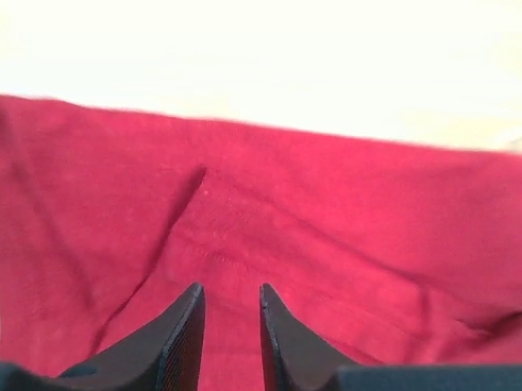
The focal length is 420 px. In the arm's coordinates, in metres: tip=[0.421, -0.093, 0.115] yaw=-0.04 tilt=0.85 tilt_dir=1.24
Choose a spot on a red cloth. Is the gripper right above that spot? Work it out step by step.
Red cloth: at (418, 254)
Going straight down, the gripper lands at: (182, 260)
Error right in the image ≈ 0.169 m
Error up in the image ≈ -0.001 m
Image right, in the arm's axes = (cos(yaw), sin(yaw)) = (cos(-0.04), sin(-0.04)) = (0.999, -0.040)
Image up, in the arm's axes = (-sin(yaw), cos(yaw)) = (0.040, 0.999)
Move = error right · image right + error up · image up = 0.169 · (0.999, -0.040) + (-0.001) · (0.040, 0.999) = (0.169, -0.008) m
Goal = tip + move = (0.421, -0.093) + (0.169, -0.008) = (0.590, -0.101) m
Distance to move = √(0.169² + (-0.008)²) = 0.169 m
Lined up (within 0.02 m)? 0.169 ≥ 0.02, so no
